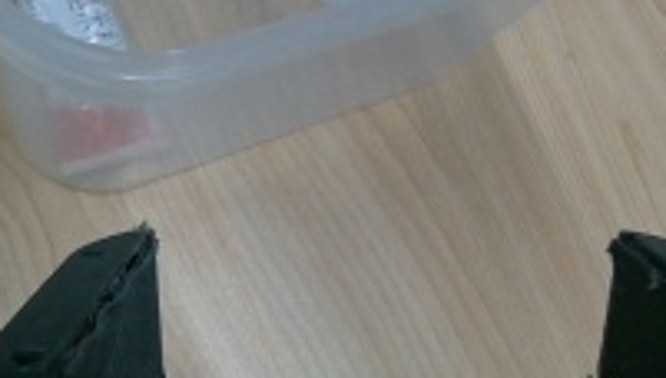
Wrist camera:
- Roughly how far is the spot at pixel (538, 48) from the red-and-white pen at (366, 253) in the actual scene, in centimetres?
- I don't see the red-and-white pen anywhere in the frame.
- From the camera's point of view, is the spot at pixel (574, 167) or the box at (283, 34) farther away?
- Looks like the spot at pixel (574, 167).
